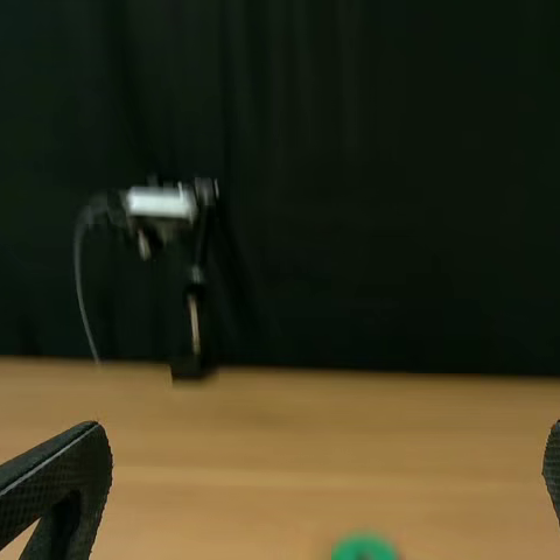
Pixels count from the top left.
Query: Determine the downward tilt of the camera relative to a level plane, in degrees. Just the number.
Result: 17
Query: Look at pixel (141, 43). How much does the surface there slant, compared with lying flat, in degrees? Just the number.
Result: 89
